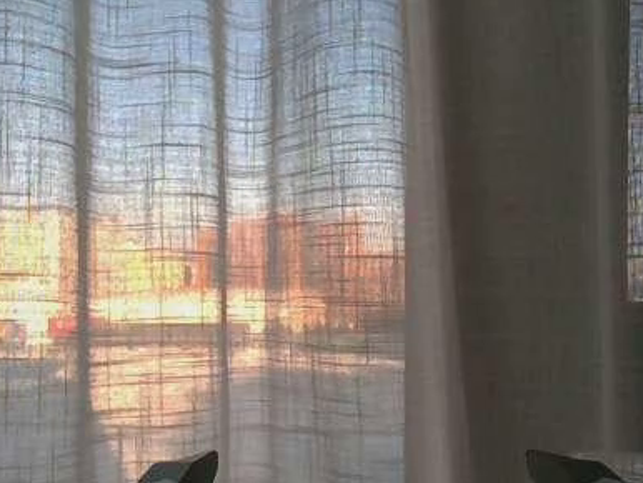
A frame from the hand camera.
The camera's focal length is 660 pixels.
Tell me the distance between the spot at pixel (242, 407) and the spot at pixel (215, 164). In m, please.
Answer:
~0.56 m
Can you tell how far the spot at pixel (362, 209) is from the camera (m)?
Answer:
~1.42 m
Depth to the spot at pixel (215, 164), please. In m, please.
Answer:
~1.53 m
Give me the depth of the spot at pixel (172, 65). In m, please.
Answer:
~1.53 m
Work out how far the spot at pixel (545, 94) is from the camera's viewpoint. In m, please.
Answer:
~1.32 m
If I'm looking through this camera, how far away is the spot at pixel (332, 422) (m)?
Answer:
~1.40 m
Is the spot at pixel (242, 407) at less than 2.1 m from the camera? Return a boolean.
Answer:
true
